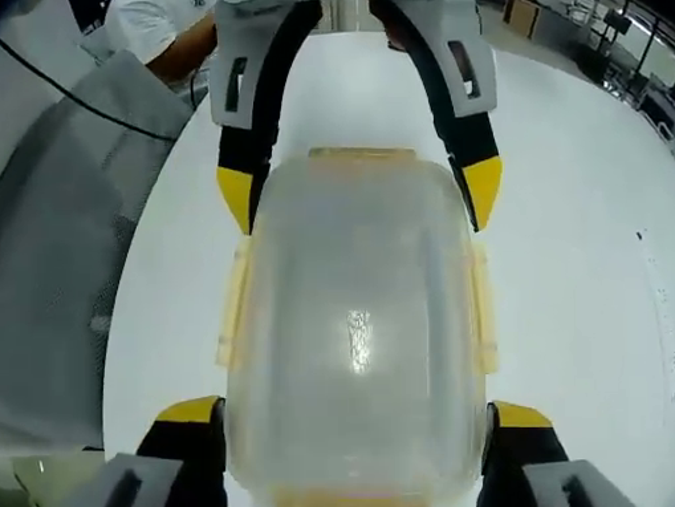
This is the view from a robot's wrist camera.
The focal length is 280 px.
Q: Is the spot at (371, 283) or is the spot at (187, 412) the farther one from the camera?
A: The more distant is the spot at (371, 283).
Q: Is the spot at (572, 236) or is the spot at (387, 370) the farther one from the camera?
A: The more distant is the spot at (572, 236).
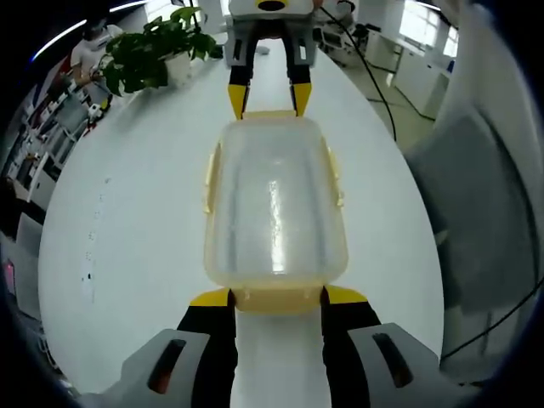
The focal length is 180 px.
Q: Is the spot at (299, 314) or is the spot at (352, 75) the farther one from the camera?
A: The more distant is the spot at (352, 75).
Q: Is the spot at (255, 81) or is the spot at (280, 102) the farther one from the camera?
A: The more distant is the spot at (255, 81).
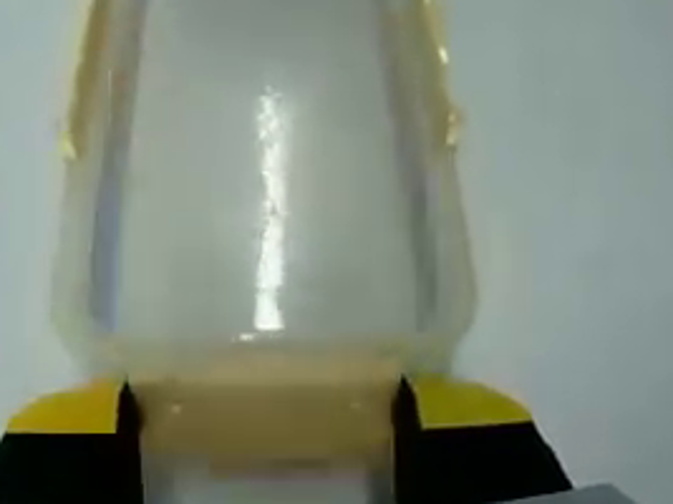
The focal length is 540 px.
Q: Is the spot at (112, 18) or is the spot at (301, 447) the farther one from the camera?
A: The more distant is the spot at (112, 18).
Q: Is the spot at (596, 268) or is the spot at (79, 323) the farther one from the camera?
A: The more distant is the spot at (596, 268).
